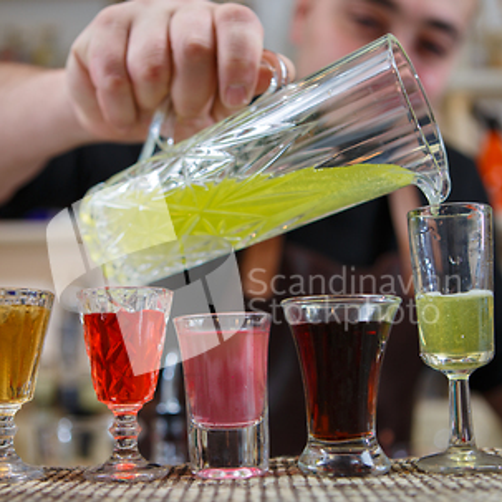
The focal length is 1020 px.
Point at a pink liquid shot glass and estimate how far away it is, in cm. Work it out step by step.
Position in the image: (226, 393)
Edges: (222, 313), (231, 477)
Size in pixels = √((231 − 222)² + (477 − 313)²) = 164 px
True size ≈ 6.9 cm
Distance = focal length × true size ÷ size in pixels = 1020 × 6.9 ÷ 164 = 42.9 cm
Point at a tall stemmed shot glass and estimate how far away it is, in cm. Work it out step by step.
Position in the image: (454, 317)
Edges: (451, 204), (461, 469)
Size in pixels = √((461 − 451)² + (469 − 204)²) = 265 px
True size ≈ 11.6 cm
Distance = focal length × true size ÷ size in pixels = 1020 × 11.6 ÷ 265 = 44.6 cm
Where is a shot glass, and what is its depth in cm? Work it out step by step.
Position in the image: (342, 380)
Edges: (340, 295), (343, 476)
Size in pixels = √((343 − 340)² + (476 − 295)²) = 181 px
True size ≈ 7.6 cm
Distance = focal length × true size ÷ size in pixels = 1020 × 7.6 ÷ 181 = 42.8 cm
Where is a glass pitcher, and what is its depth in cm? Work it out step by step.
Position in the image: (264, 171)
Edges: (52, 260), (426, 101)
Size in pixels = √((426 − 52)² + (260 − 101)²) = 406 px
True size ≈ 18.3 cm
Distance = focal length × true size ÷ size in pixels = 1020 × 18.3 ÷ 406 = 46.0 cm
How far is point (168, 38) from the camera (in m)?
0.485
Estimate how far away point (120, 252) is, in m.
0.496
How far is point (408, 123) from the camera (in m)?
0.432
